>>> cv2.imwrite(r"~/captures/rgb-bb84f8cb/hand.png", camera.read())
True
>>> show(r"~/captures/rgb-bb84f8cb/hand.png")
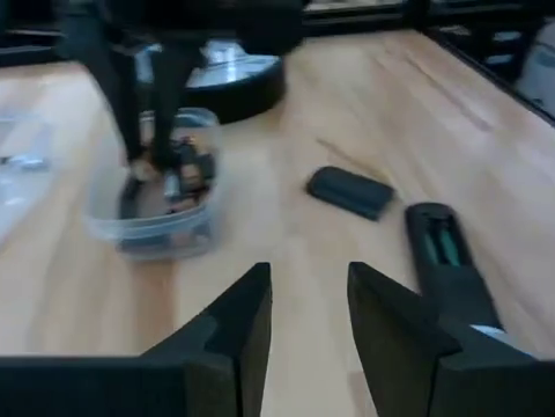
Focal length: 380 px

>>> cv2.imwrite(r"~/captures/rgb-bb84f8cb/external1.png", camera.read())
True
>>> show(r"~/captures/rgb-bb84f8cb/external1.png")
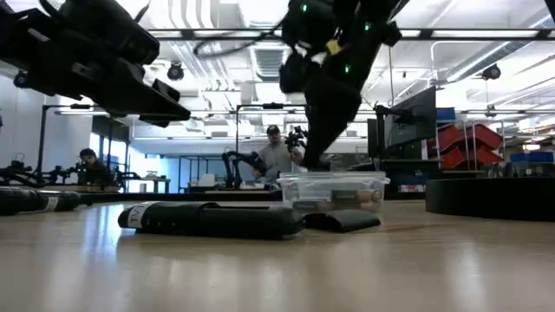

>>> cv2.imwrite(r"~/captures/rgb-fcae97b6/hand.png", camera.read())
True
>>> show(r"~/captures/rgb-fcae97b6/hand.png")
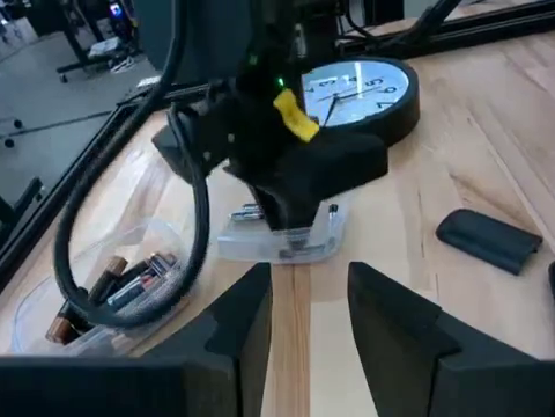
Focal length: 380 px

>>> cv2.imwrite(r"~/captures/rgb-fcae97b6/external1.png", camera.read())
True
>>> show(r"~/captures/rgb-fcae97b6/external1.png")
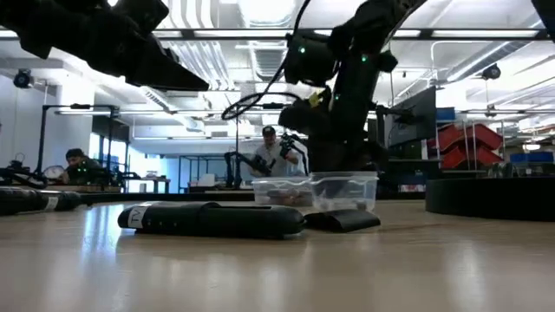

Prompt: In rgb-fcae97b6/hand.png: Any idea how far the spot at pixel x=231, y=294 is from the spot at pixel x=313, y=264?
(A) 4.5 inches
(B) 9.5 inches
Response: (B) 9.5 inches

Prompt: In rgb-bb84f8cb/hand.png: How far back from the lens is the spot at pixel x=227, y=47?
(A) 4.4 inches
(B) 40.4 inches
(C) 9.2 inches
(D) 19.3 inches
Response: (D) 19.3 inches

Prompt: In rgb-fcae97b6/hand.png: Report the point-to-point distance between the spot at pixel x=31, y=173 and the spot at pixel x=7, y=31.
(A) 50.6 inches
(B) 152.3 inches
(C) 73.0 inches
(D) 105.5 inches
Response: (D) 105.5 inches

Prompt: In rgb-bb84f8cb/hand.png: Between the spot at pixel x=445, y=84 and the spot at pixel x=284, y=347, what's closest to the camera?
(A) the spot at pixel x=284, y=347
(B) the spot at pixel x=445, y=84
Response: (A) the spot at pixel x=284, y=347

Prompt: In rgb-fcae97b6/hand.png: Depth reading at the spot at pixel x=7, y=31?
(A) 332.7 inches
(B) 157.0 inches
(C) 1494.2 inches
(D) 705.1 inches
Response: (B) 157.0 inches

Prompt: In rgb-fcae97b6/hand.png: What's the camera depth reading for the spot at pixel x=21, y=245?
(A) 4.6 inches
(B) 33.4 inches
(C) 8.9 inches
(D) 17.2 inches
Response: (D) 17.2 inches

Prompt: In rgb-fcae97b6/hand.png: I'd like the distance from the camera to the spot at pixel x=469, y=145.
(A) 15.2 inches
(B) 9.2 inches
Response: (A) 15.2 inches

